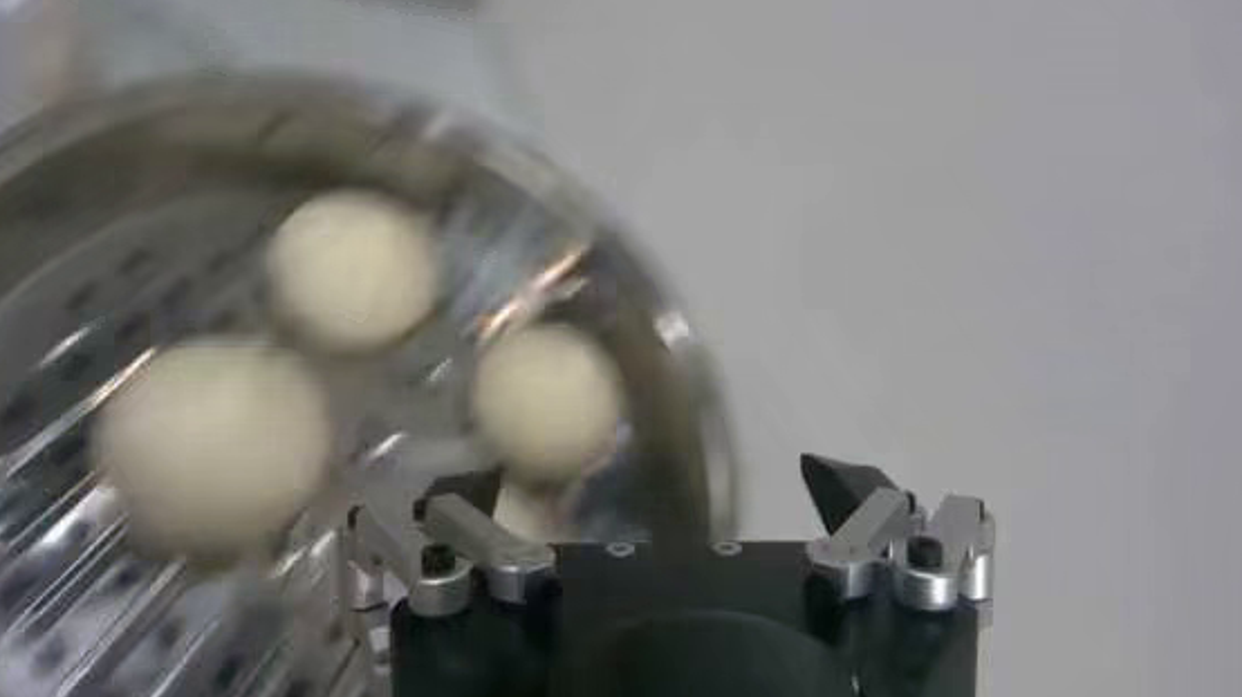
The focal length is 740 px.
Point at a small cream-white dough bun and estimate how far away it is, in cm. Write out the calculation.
Location: (355, 263)
Opposite edges: (267, 271), (438, 271)
Apparent span = 438 - 267 = 171 px
Real span ≈ 7.5 cm
Depth = focal length × real span / apparent span = 740 × 7.5 / 171 = 32.5 cm
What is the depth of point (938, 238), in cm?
46.7
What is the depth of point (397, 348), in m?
0.353
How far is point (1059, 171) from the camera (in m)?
0.411
